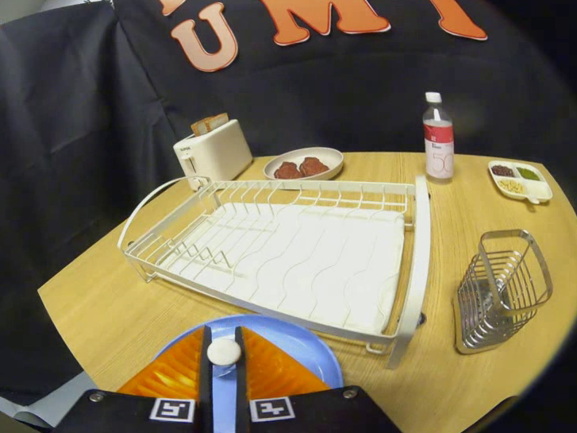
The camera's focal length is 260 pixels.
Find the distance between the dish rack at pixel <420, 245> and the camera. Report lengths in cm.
15.9
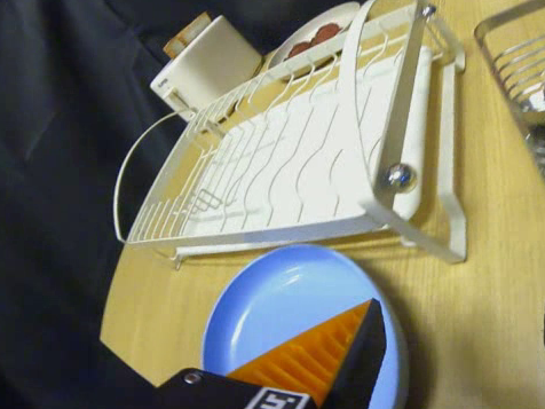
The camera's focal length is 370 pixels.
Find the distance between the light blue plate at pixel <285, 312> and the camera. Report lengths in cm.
27.7
